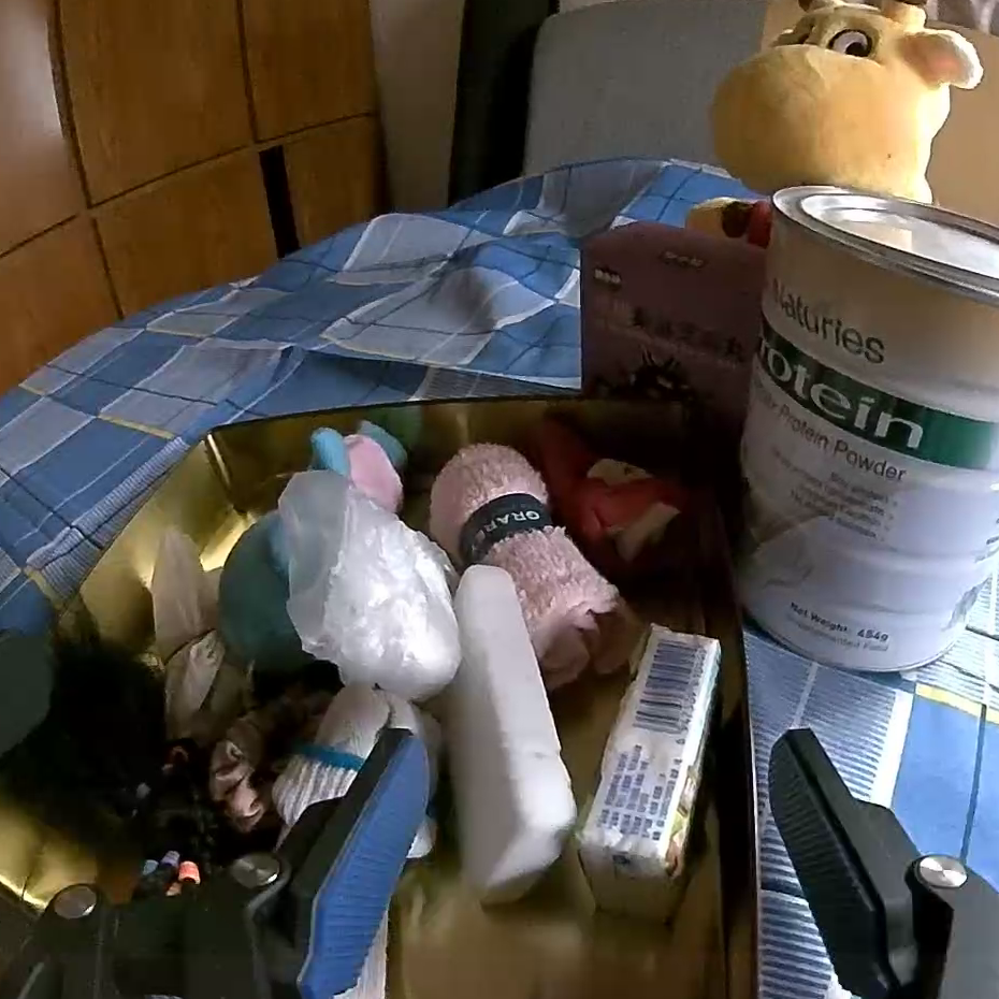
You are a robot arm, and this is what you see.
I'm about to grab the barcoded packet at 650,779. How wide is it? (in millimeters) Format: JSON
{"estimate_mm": 26}
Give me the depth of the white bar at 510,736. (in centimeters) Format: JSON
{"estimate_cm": 17.0}
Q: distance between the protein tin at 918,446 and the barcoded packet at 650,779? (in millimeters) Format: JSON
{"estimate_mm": 125}
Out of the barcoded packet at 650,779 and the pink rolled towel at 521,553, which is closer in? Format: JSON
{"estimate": "barcoded packet"}
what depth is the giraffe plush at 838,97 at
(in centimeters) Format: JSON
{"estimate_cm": 20.4}
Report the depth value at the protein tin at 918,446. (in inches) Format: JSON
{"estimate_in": 7.2}
